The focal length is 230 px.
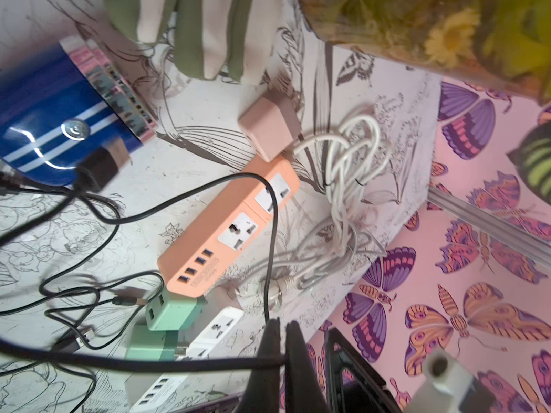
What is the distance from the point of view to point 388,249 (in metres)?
0.728

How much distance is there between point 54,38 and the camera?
12.1 cm

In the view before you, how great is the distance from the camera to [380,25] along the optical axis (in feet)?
0.468

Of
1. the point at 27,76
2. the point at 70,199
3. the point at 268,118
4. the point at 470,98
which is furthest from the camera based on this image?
the point at 470,98

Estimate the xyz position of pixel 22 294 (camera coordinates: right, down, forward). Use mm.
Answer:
(-183, 60, 176)

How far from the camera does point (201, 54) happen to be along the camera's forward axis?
15.0 centimetres

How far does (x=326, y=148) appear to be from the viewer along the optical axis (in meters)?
0.290

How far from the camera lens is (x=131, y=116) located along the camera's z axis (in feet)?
0.431

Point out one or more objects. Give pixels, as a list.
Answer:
- black cable [214,364]

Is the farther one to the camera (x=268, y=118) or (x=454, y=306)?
(x=454, y=306)

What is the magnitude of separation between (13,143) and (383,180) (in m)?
0.470

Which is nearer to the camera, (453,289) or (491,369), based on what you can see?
(491,369)

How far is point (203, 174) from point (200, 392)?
41.5 cm

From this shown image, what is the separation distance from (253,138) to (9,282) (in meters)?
0.195

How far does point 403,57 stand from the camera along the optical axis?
0.496 ft

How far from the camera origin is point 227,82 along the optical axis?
180mm

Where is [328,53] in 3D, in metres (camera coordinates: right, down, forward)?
(0.052, -0.140, 0.221)

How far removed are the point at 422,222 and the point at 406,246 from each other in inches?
3.62
